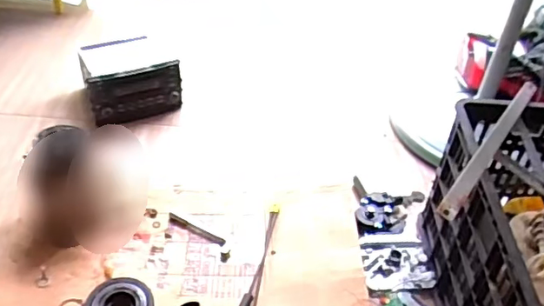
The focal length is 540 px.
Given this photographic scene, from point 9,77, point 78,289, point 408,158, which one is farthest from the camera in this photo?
point 9,77

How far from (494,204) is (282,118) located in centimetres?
67.3

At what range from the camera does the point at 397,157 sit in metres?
1.229

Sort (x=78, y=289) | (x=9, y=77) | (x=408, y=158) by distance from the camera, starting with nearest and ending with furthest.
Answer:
(x=78, y=289) < (x=408, y=158) < (x=9, y=77)

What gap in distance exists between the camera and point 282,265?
0.955 meters

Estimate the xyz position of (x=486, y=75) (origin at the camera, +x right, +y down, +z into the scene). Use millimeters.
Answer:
(480, -174, 1214)

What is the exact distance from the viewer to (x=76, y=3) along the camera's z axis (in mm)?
1761

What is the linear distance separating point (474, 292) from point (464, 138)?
0.231 m

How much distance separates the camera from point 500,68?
3.811 ft

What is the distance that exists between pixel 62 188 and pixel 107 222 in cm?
10.1

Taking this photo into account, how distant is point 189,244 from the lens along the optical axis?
989 millimetres

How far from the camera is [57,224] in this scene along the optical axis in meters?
0.963

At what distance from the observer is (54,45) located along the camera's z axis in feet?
4.963

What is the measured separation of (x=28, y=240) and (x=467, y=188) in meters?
0.756

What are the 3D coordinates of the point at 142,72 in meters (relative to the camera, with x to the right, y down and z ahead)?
(-0.291, -0.180, 1.213)

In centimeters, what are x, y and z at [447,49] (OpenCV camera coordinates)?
(46.1, -27.0, 142.0)

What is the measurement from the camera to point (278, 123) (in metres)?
1.314

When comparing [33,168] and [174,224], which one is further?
[174,224]

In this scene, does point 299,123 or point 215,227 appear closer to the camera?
point 215,227

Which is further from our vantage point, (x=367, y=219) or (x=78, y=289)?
(x=367, y=219)

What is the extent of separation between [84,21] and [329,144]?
2.808 feet

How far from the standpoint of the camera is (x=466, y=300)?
81.4 centimetres

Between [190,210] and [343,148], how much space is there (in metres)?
0.412
